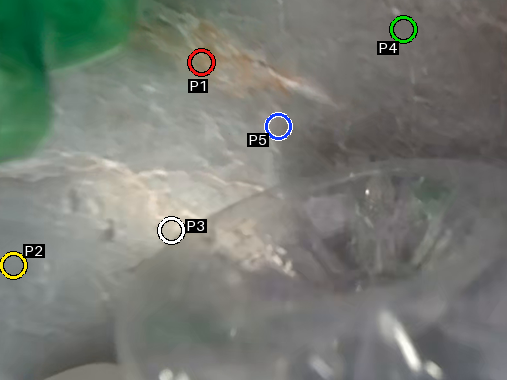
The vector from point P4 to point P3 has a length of 66 mm.
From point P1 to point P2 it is 65 mm.
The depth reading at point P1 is 98 mm.
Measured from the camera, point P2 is 125 mm away.
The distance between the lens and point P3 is 111 mm.
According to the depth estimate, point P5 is 96 mm from the camera.
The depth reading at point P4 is 82 mm.
